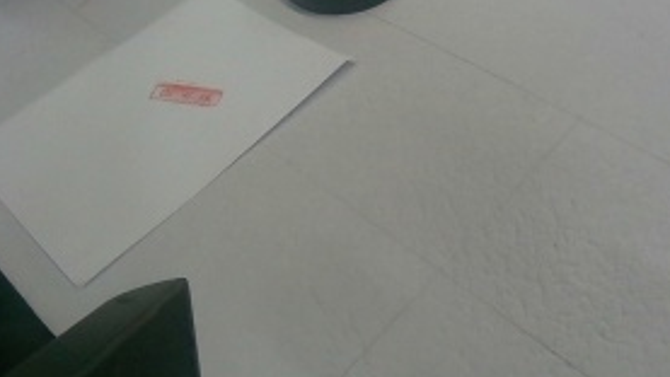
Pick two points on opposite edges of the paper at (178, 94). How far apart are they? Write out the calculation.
True size ~ 14.7 cm
Edges: (21, 221), (268, 22)
Apparent size = sqrt((268 - 21)**2 + (221 - 22)**2) = 317 px
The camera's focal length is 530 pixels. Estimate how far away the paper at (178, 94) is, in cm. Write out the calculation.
Distance = focal length * true size / apparent size = 530 * 14.7 / 317 = 24.6 cm
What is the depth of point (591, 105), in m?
0.222
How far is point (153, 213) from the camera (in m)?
0.214
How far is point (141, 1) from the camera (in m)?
0.285
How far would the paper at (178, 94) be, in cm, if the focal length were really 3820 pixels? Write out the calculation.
Distance = focal length * true size / apparent size = 3820 * 14.7 / 317 = 177.1 cm
